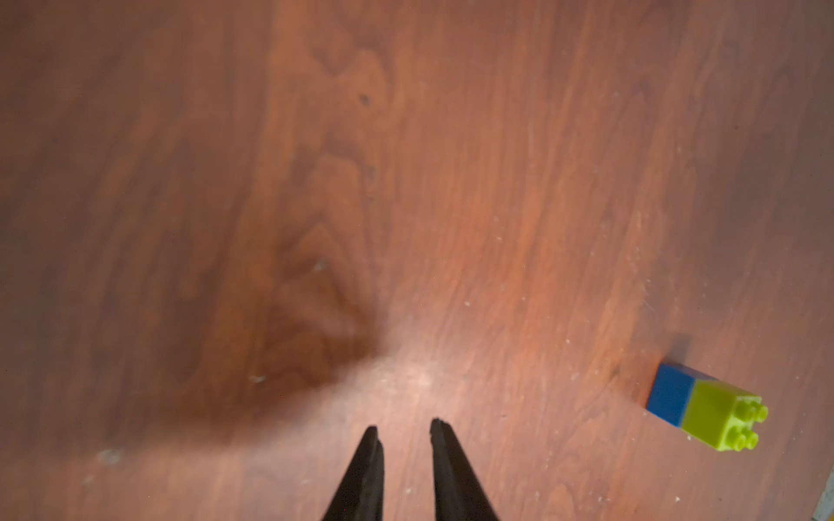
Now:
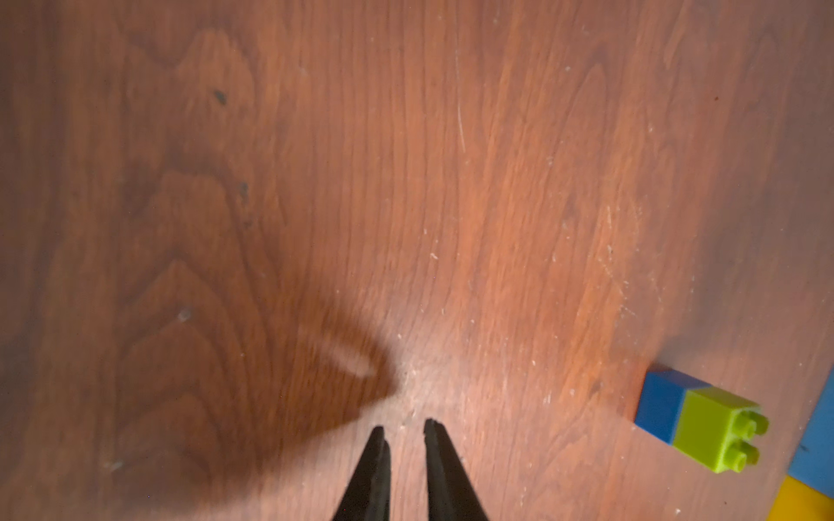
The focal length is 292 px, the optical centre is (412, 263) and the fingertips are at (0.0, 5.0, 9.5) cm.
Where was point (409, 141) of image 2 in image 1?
[491, 145]
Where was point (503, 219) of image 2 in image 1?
[555, 215]
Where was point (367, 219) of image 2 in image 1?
[454, 204]
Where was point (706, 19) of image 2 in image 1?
[732, 60]
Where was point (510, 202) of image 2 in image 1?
[561, 202]
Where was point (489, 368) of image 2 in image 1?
[532, 341]
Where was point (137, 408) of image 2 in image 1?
[279, 335]
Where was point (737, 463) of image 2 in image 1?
[737, 443]
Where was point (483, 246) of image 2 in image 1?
[537, 236]
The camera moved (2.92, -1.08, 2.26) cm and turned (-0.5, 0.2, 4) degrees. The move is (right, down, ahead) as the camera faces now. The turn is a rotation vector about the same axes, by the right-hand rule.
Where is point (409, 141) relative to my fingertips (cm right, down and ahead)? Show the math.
Same point in image 1: (491, 145)
Lens distortion: small
Without the rotation = (491, 145) rotated by (0.5, -0.2, -4) degrees = (482, 137)
Shift in x = 482 − 409 = 73 px
Pixels from centre = 482 − 412 = 70 px
Depth = (focal length × move right − pixels from centre × move ahead) ÷ shift = (292 × 2.92 − 70 × 2.26) ÷ 73 = (852.64 − 158.2) ÷ 73 = 694.44 ÷ 73 = 9.5 cm
Right of the camera ≈ -0.1 cm
Down from the camera ≈ -3.7 cm
From the fingertips = (right, down, depth) − fingertips = (-0.1, -3.7, 9.5) − (0.0, 5.0, 9.5) = (-0.1, -8.7, 0.0) cm
Between the fingers? no
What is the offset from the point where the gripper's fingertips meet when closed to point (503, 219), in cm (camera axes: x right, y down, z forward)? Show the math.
Same point in image 1: (555, 215)
Lens distortion: small
Without the rotation = (555, 215) rotated by (0.5, -0.2, -4) degrees = (550, 203)
Shift in x = 550 − 503 = 47 px
Pixels from centre = 550 − 412 = 138 px
Depth = (focal length × move right − pixels from centre × move ahead) ÷ shift = (292 × 2.92 − 138 × 2.26) ÷ 47 = (852.64 − 311.88) ÷ 47 = 540.76 ÷ 47 = 11.5 cm
Right of the camera = (x − centre x) × depth ÷ focal length = (503 − 412) × 11.5 ÷ 292 = 3.6 cm
Down from the camera = (y − centre y) × depth ÷ focal length = (219 − 263) × 11.5 ÷ 292 = -1.7 cm
From the fingertips = (right, down, depth) − fingertips = (3.6, -1.7, 11.5) − (0.0, 5.0, 9.5) = (3.6, -6.7, 2.0) cm
Between the fingers? no
